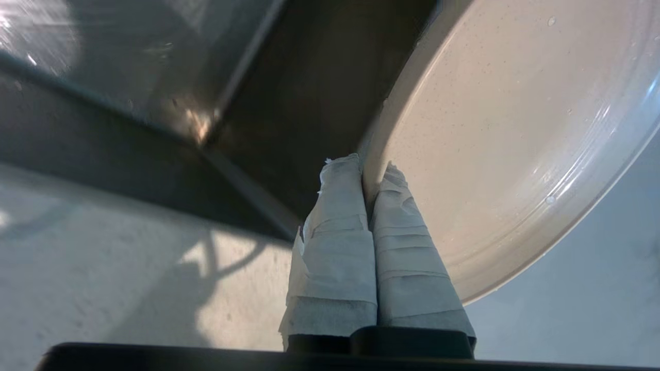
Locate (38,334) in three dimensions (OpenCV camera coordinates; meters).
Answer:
(-0.127, 0.064, 0.143)

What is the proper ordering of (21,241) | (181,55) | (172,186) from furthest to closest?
(181,55)
(172,186)
(21,241)

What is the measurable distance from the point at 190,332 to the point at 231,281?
0.122 feet

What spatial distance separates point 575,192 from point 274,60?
29.3cm

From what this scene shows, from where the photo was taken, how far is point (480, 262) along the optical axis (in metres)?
0.21

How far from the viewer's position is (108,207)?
14.9cm

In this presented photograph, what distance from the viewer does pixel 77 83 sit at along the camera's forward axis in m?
0.29

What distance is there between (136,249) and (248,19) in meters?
0.31

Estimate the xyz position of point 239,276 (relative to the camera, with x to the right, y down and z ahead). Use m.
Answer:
(-0.058, 0.057, 0.211)

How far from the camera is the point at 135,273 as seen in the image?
0.540 feet

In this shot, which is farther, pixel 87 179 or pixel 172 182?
pixel 172 182

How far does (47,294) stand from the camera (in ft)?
0.46

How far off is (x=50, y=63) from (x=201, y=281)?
0.24 metres

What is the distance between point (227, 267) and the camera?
20.2 centimetres

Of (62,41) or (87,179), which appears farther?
(62,41)

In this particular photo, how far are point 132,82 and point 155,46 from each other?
43 mm

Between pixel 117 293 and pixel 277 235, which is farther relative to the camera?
pixel 277 235

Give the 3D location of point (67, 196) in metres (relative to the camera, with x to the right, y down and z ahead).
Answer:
(-0.111, 0.004, 0.138)

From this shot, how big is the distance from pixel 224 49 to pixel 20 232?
0.971 feet

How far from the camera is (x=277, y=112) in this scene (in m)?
0.33

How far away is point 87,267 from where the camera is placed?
14.9 cm

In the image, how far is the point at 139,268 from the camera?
0.541ft

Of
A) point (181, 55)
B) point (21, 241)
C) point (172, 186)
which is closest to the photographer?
point (21, 241)
